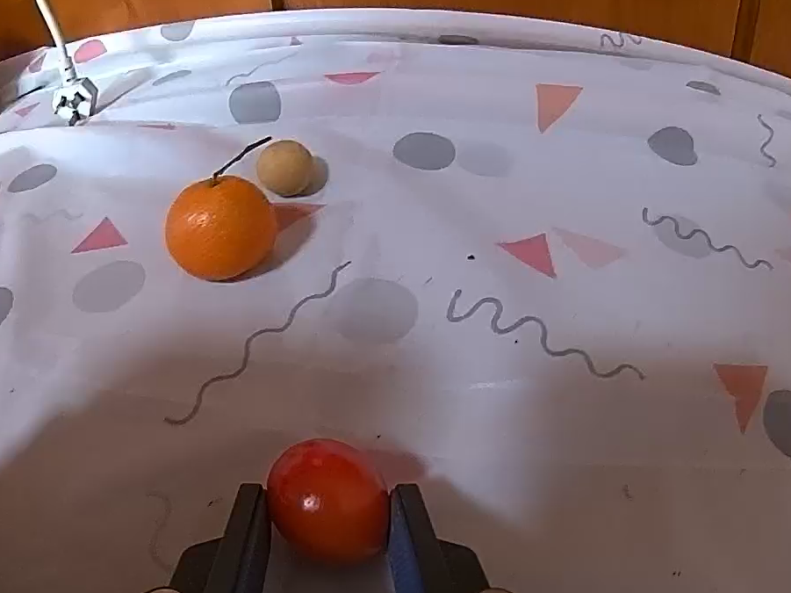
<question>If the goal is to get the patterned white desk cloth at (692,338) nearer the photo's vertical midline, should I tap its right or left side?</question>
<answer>right</answer>
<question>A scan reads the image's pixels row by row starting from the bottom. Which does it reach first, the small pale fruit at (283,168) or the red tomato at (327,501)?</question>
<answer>the red tomato</answer>
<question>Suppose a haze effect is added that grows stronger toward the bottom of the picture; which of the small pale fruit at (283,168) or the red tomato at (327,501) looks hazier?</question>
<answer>the red tomato</answer>
